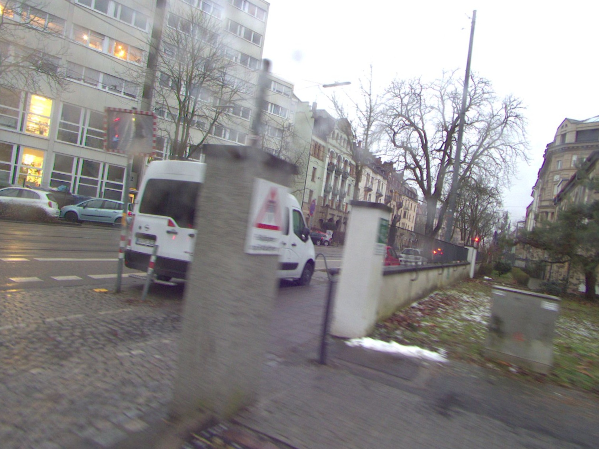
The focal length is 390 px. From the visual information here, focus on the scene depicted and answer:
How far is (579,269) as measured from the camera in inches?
594

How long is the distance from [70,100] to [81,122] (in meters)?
1.64

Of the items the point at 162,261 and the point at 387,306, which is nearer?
the point at 387,306

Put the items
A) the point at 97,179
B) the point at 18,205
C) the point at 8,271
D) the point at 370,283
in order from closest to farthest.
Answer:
the point at 370,283
the point at 8,271
the point at 18,205
the point at 97,179

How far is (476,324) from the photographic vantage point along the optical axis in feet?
23.7

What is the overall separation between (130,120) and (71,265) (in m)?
27.0

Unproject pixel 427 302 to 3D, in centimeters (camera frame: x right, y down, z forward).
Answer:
(307, 179, 918)

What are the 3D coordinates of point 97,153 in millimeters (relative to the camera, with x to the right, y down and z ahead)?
(-15883, -5348, 31900)

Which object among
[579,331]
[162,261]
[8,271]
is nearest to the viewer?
[162,261]

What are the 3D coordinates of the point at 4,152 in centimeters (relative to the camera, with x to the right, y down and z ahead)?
(-2355, -551, 3275)

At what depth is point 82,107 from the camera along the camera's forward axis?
3118cm

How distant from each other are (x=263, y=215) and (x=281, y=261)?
0.45m

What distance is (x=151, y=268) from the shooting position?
662 centimetres

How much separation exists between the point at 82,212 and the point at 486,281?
73.9 ft

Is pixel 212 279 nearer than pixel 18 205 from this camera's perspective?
Yes

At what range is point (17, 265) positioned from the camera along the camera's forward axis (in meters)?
8.33

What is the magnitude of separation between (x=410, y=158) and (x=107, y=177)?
24.7 meters

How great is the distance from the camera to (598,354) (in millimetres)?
6055

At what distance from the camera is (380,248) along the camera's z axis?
18.2ft

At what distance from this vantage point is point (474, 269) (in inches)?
954

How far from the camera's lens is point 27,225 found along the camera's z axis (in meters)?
17.6

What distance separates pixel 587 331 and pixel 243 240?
9.28 metres

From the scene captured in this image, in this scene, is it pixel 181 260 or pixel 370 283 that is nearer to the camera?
pixel 370 283
